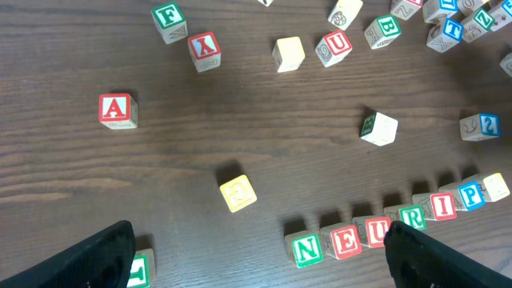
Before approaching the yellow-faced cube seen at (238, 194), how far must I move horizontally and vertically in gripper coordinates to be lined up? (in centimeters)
The gripper should go 1.9 centimeters to the left and 9.4 centimeters down.
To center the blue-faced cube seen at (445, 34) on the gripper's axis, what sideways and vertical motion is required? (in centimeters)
In the tool frame, pointing the fingers straight at the blue-faced cube seen at (445, 34) calls for a shift of 26.3 centimeters to the right and 5.1 centimeters up.
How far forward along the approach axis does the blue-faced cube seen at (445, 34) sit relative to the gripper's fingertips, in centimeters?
About 32.2 centimeters, forward only.
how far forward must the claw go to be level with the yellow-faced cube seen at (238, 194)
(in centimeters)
14.9 centimeters or so.
